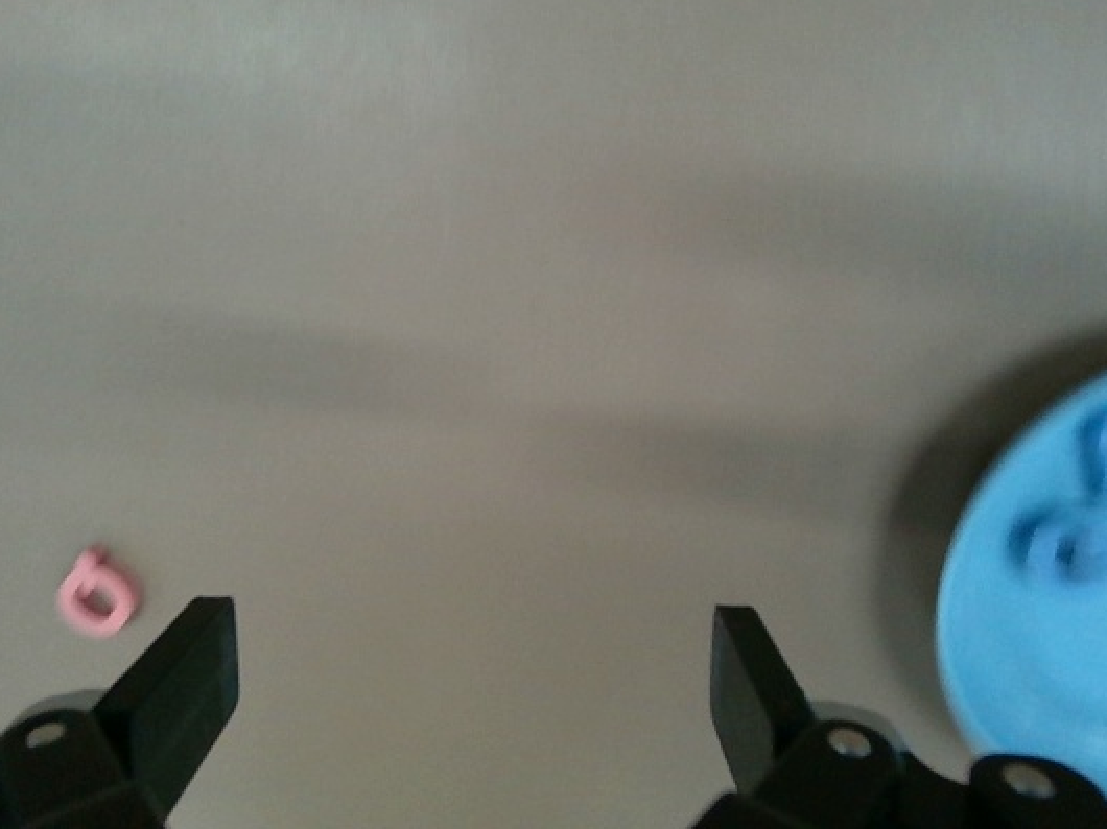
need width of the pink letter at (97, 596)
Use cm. About 3.4 cm, judging by the image.
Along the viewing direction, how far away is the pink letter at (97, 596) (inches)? Its depth is about 13.9 in.
